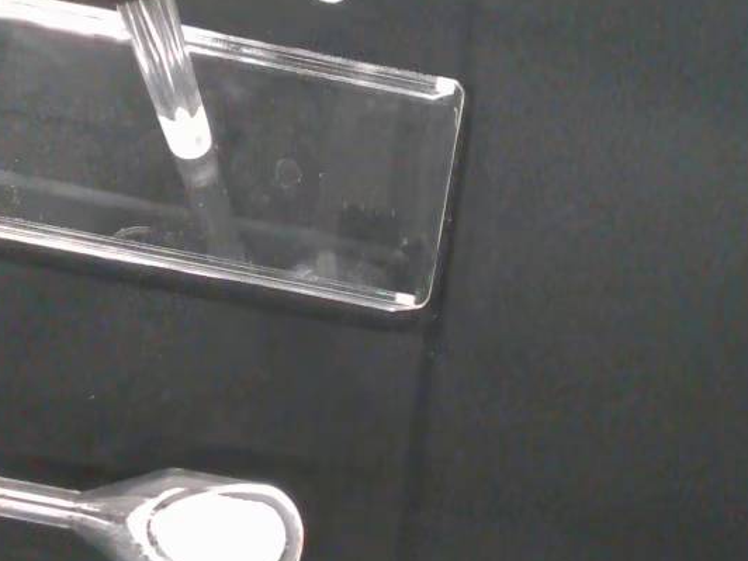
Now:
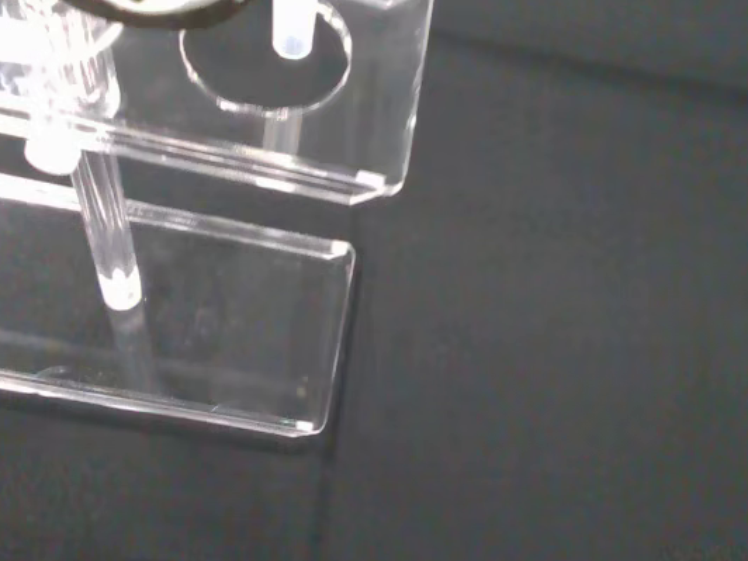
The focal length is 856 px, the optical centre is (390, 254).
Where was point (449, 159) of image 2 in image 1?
out of view
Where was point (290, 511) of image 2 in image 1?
[388, 396]
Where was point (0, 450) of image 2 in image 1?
[58, 319]
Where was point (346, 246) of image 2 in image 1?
[454, 84]
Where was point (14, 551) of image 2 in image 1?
[76, 433]
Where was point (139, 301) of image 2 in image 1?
[210, 149]
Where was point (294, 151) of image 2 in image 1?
out of view
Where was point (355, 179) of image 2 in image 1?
out of view
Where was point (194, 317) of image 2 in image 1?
[274, 169]
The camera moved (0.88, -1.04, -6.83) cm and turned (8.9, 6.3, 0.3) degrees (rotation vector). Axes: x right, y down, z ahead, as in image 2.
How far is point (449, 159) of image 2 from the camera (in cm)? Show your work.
Same point in image 1: out of view, so can't triangulate
Depth by eye ≈ 46.0 cm
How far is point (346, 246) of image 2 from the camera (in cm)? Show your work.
Same point in image 1: (454, 84)
Lens distortion: small
Without the rotation = (454, 84) rotated by (-8.9, -6.3, -0.3) degrees = (359, 219)
Parallax in y = 219 − 246 = -27 px
Pixels from centre = 219 − 254 = -35 px
Depth = (focal length × move down − pixels from centre × move ahead) / parallax = (856 × (-1.04) − (-35) × (-6.83)) / (-27) = (-890.24 − 239.05) / (-27) = -1129.29 / (-27) = 41.8 cm
